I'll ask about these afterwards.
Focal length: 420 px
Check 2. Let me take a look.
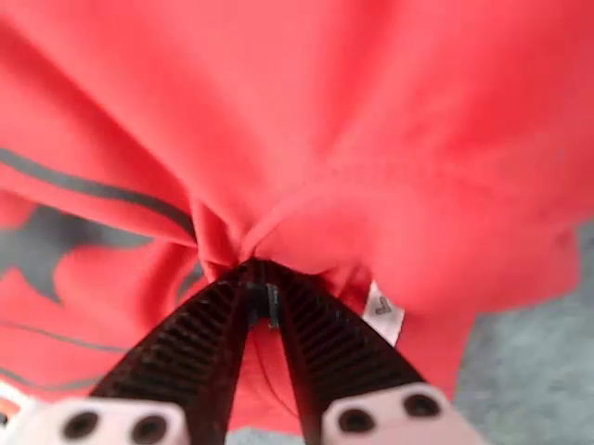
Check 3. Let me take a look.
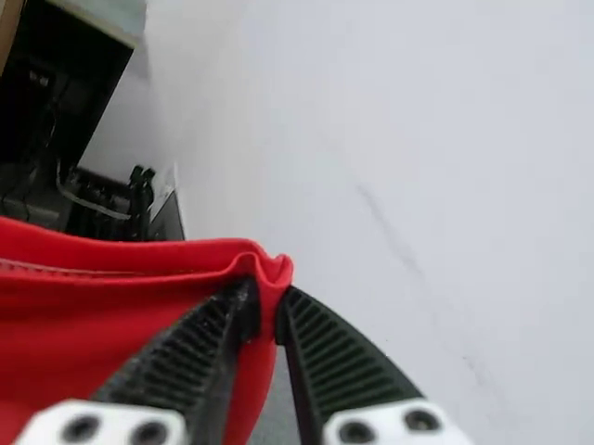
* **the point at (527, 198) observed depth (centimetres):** 40.7
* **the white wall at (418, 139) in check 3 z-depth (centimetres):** 54.1
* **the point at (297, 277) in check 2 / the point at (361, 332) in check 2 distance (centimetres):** 2.5
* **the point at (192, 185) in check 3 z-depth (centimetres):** 115.7
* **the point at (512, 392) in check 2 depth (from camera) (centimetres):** 13.5
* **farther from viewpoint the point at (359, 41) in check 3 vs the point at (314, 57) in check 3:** point at (314, 57) in check 3
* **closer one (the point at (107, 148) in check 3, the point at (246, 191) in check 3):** point at (246, 191) in check 3
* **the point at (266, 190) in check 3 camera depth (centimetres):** 83.8
